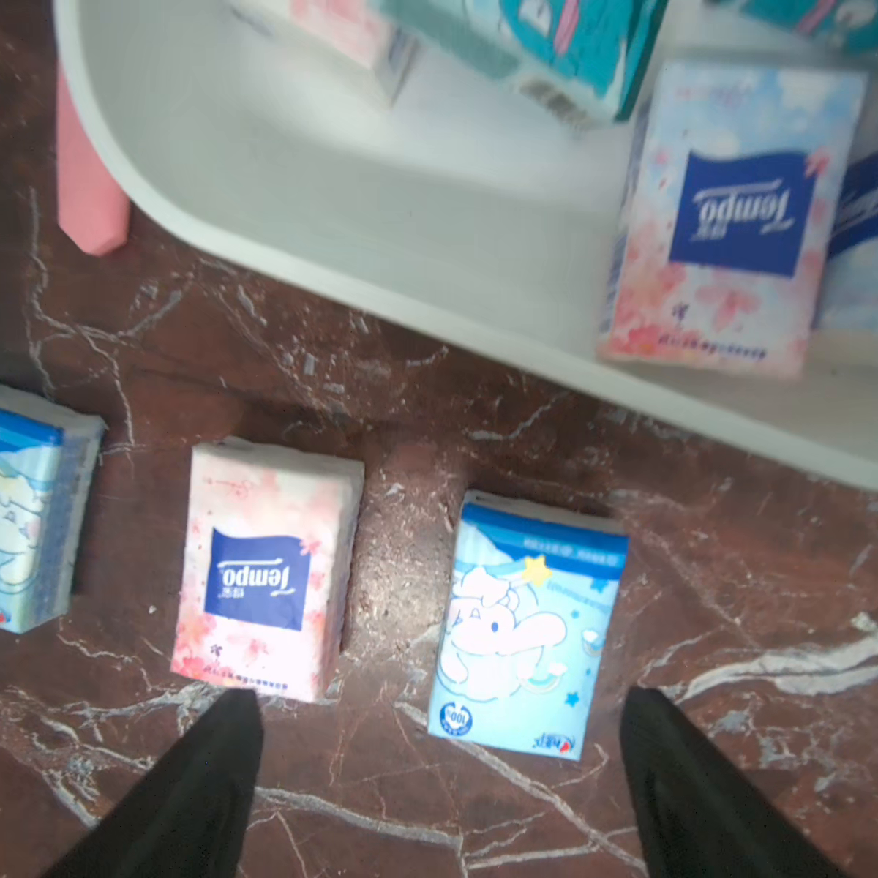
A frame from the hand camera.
Prompt: How far to the left or right of where the gripper is pointing is the light blue cartoon pack located at x=541, y=562 in centimeters?
Response: Best guess: 3.1 centimetres to the right.

Prompt: Is the gripper more to the left than the teal cartoon pack located at x=560, y=50 is?
Response: yes

